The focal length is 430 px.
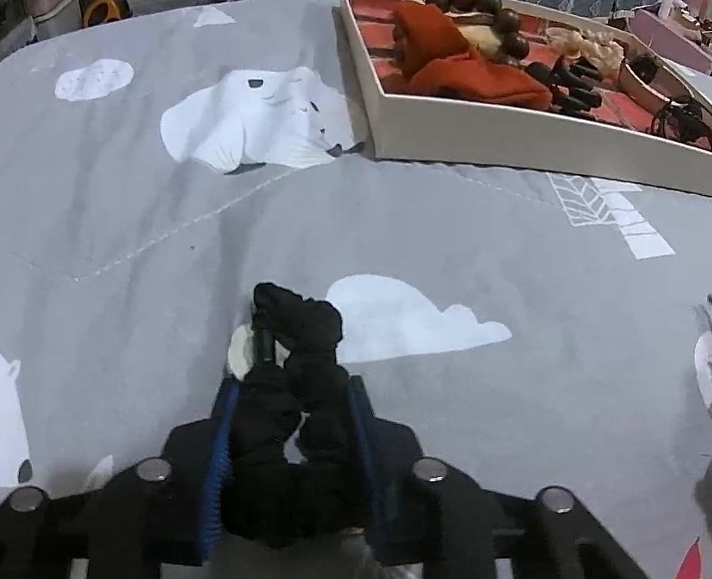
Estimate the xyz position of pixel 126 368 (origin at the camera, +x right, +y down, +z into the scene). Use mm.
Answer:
(-73, 26, 123)

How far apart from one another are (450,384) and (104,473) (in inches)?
4.30

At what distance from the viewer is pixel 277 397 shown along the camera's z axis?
0.373ft

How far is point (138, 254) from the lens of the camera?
0.494 ft

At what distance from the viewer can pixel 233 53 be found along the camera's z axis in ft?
0.844

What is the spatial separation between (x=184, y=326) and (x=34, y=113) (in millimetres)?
202

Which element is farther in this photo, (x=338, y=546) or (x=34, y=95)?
(x=34, y=95)

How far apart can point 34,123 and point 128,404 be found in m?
0.202

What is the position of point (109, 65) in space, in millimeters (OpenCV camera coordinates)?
(-169, -160, 241)

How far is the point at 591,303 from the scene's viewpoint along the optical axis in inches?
6.34

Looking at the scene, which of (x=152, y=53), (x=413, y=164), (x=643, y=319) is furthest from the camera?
(x=152, y=53)

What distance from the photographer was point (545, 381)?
0.138 m

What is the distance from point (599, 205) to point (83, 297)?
9.58 inches

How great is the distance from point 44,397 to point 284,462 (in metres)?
0.085

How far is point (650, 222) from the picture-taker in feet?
0.652

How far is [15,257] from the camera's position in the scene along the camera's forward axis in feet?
0.459

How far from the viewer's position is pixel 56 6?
1.705 m

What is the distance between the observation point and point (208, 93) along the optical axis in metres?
0.221

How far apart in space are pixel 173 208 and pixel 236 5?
280 millimetres

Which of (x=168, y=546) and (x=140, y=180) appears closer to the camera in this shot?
(x=168, y=546)

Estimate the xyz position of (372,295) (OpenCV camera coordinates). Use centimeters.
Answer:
(0.6, 0.2, 15.2)

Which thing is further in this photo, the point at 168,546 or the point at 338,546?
the point at 338,546

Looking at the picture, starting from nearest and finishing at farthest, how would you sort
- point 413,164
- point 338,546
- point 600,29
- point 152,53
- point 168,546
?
1. point 168,546
2. point 338,546
3. point 413,164
4. point 152,53
5. point 600,29
